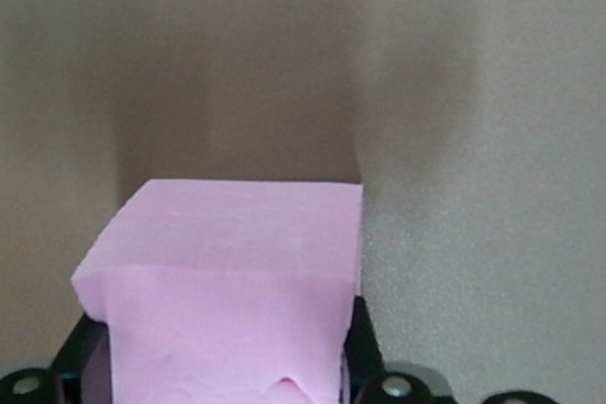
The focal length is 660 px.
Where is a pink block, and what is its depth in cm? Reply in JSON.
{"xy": [220, 284], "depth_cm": 13.0}
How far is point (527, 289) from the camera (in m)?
0.185
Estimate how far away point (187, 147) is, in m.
0.187
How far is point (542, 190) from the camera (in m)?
0.179
